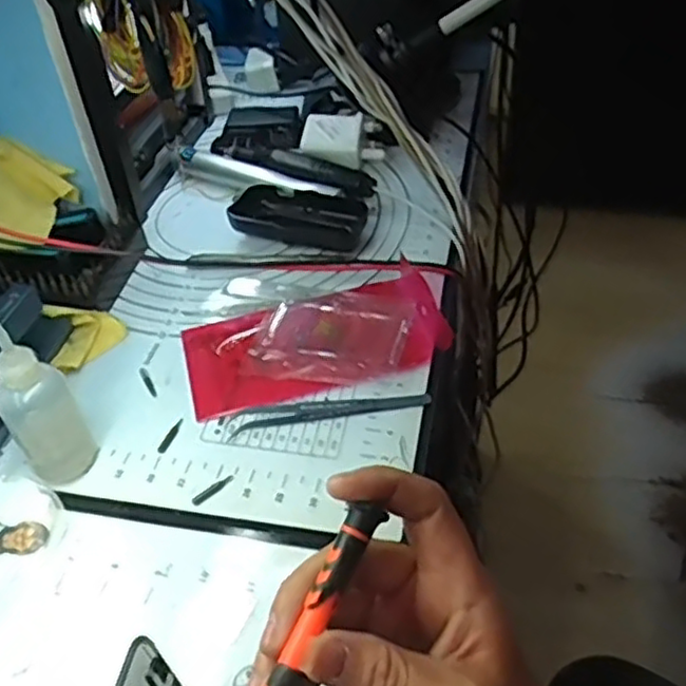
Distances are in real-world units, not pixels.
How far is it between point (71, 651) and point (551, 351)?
1.535 metres

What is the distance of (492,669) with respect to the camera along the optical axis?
0.284m

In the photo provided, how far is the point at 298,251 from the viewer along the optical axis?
56.4 centimetres

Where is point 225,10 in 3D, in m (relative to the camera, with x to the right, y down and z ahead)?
(-0.127, -0.359, 0.786)

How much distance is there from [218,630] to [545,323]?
1.464 m

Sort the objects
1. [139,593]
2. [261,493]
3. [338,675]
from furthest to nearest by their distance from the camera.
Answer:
[261,493], [139,593], [338,675]

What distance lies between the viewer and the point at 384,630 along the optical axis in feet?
1.010

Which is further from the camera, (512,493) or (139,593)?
(512,493)

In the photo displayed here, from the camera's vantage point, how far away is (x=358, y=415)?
0.453 meters

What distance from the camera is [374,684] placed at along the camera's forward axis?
269mm

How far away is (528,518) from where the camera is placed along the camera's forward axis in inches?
48.02

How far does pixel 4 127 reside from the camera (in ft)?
1.759

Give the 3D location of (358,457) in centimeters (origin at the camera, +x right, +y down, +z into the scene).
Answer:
(0.9, 6.8, 43.2)

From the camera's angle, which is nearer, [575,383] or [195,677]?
[195,677]

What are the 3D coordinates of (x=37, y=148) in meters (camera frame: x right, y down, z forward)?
(-0.228, -0.145, 0.545)

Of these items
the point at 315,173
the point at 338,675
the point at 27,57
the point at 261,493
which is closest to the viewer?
the point at 338,675

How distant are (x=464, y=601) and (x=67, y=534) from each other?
0.231 metres

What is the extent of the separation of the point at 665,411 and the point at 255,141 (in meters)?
1.052

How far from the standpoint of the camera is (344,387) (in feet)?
1.528

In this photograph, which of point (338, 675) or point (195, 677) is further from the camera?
point (195, 677)

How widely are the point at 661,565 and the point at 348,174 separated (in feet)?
2.924

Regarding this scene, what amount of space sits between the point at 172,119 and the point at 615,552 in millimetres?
1059

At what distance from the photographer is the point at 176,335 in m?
0.514
